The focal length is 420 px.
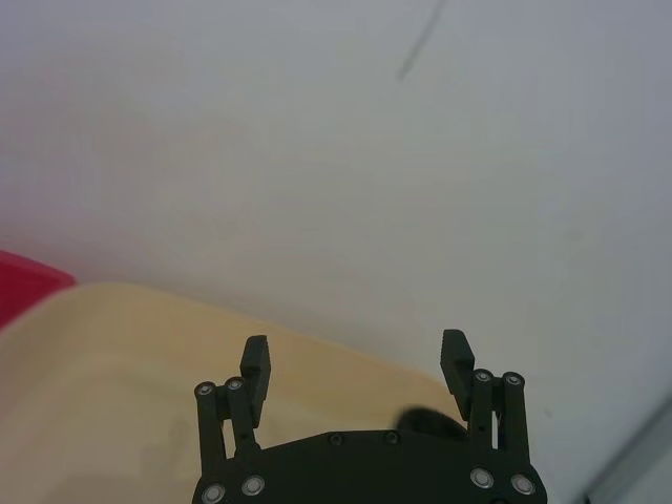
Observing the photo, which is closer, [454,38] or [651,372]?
[454,38]

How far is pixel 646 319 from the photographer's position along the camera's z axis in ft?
1.042

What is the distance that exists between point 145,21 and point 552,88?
0.866 ft

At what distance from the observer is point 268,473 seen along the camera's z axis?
4.02 inches

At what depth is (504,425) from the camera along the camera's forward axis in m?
0.129

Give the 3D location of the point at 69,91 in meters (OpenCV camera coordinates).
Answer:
(-0.187, -0.115, 0.292)

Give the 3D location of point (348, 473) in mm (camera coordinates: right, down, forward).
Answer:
(4, 54, 100)

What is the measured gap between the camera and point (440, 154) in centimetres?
28.3

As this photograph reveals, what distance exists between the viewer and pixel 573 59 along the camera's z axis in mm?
248

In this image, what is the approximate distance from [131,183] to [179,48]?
10.8 centimetres

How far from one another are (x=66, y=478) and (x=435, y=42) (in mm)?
336

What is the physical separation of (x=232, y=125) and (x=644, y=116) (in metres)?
0.268

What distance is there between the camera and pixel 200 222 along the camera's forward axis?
0.327m

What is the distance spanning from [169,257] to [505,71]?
282mm

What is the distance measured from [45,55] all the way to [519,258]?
1.205ft

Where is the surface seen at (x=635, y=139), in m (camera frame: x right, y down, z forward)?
(0.195, -0.073, 0.263)

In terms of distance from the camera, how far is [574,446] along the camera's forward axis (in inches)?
14.43

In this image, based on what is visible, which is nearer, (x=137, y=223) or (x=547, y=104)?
(x=547, y=104)

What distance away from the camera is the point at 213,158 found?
30.3 centimetres

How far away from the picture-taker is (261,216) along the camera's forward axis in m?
0.319
